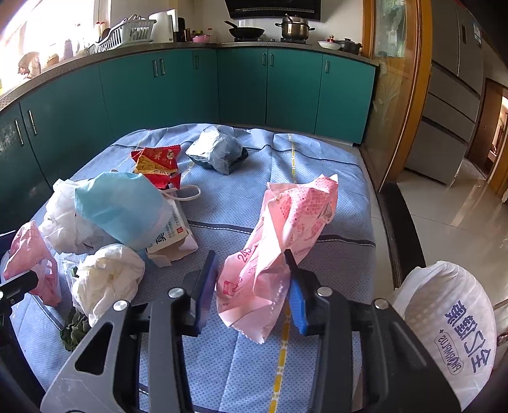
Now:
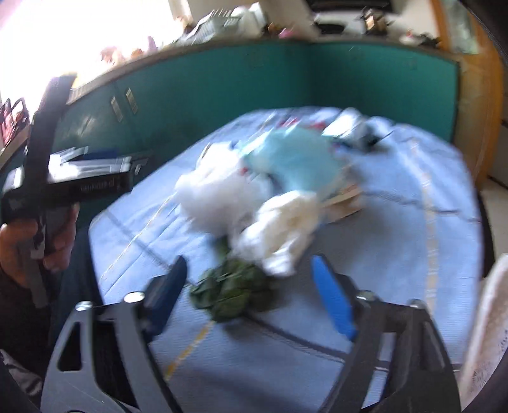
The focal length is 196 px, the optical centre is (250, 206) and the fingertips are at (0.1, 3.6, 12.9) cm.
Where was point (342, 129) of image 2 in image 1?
[204, 149]
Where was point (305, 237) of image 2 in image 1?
[115, 294]
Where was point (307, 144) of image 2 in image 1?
[112, 195]
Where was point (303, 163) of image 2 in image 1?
[116, 214]
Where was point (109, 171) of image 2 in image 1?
out of view
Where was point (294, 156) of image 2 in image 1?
[102, 209]
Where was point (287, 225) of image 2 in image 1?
[105, 281]
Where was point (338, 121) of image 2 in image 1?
[200, 141]
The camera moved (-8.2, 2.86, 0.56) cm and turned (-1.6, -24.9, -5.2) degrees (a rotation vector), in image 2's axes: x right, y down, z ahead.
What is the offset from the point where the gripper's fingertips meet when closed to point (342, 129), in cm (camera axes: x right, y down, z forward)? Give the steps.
In image 1: (204, 149)
Lens distortion: too large to triangulate
Depth by eye ≈ 25.2 cm
Right of the camera ≈ 13.6 cm
Down from the camera ≈ -11.5 cm
From the fingertips = (right, down, depth) - fingertips = (13.6, -11.5, 25.2) - (0.1, 3.6, 12.9) = (13.5, -15.1, 12.3) cm
Would the fingertips close on that exact spot? no
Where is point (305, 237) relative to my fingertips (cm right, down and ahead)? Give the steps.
In image 1: (115, 294)
Lens distortion: too large to triangulate
Depth by eye ≈ 13.9 cm
Right of the camera = (x - centre x) * depth / focal length = (305 - 250) * 13.9 / 196 = 3.9 cm
Down from the camera = (y - centre y) * depth / focal length = (237 - 206) * 13.9 / 196 = 2.2 cm
From the fingertips = (right, down, depth) - fingertips = (3.9, 2.2, 13.9) - (0.1, 3.6, 12.9) = (3.8, -1.4, 1.0) cm
Would the fingertips close on that exact spot? maybe
